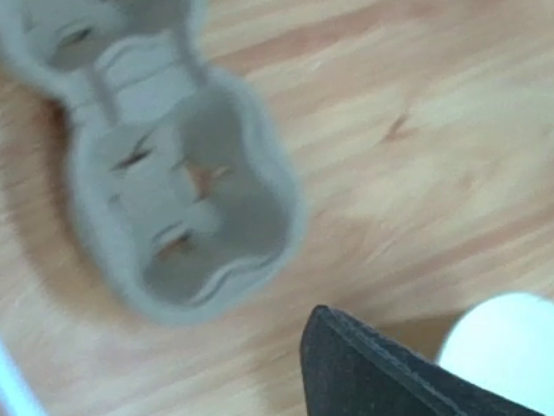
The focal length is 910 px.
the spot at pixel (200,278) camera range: 41.0 cm
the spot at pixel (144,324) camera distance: 43.6 cm
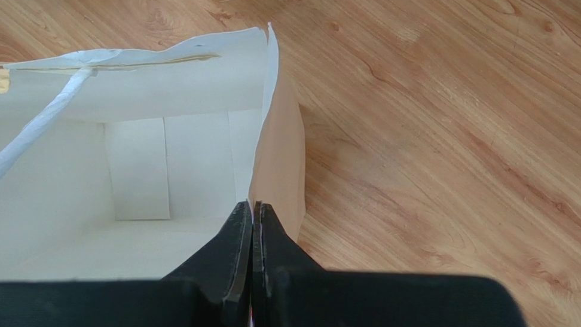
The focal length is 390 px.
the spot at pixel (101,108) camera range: 35.6 cm
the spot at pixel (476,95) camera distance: 36.9 cm
